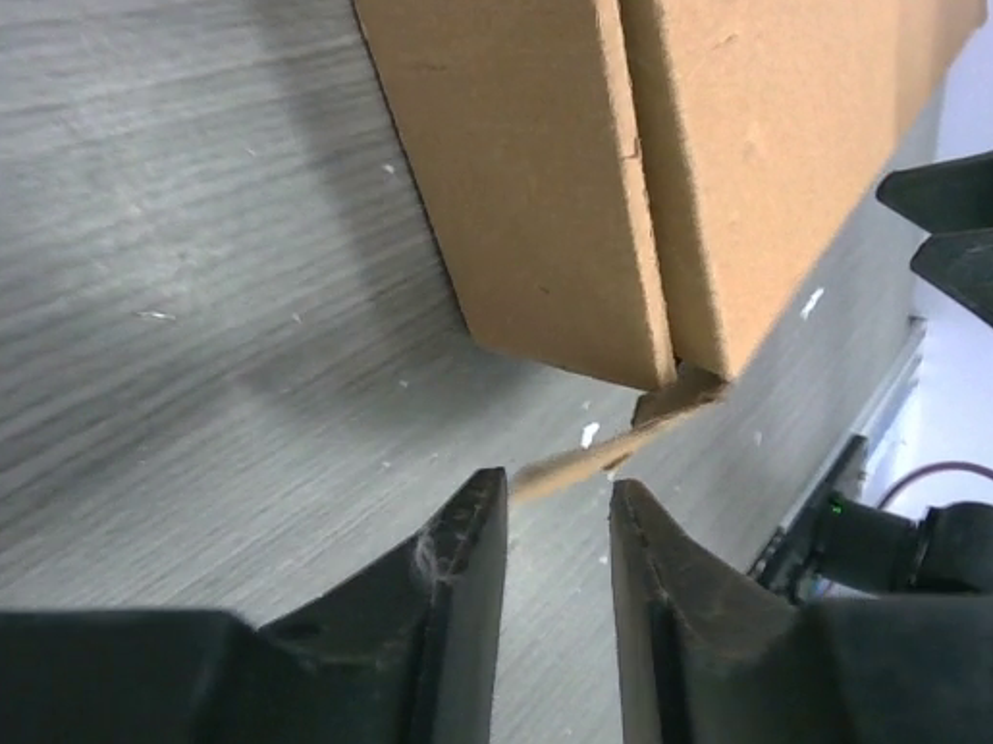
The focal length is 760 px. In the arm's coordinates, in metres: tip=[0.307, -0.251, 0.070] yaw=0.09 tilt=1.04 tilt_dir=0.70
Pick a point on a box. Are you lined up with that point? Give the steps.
Box: pixel (648, 114)
Where the gripper would land if lowered straight down: (352, 410)
Gap right in the image ≈ 0.021 m
Gap up in the image ≈ 0.067 m
Image right, in the arm's axes = (cos(yaw), sin(yaw)) = (cos(0.09), sin(0.09)) = (0.996, 0.090)
Image up, in the arm's axes = (-sin(yaw), cos(yaw)) = (-0.090, 0.996)
Move = gap right × image right + gap up × image up = 0.021 × (0.996, 0.090) + 0.067 × (-0.090, 0.996) = (0.015, 0.069) m
Goal = tip + move = (0.307, -0.251) + (0.015, 0.069) = (0.322, -0.182) m
Distance to move = √(0.015² + 0.069²) = 0.071 m
Lined up (within 0.02 m)? 0.071 ≥ 0.02, so no
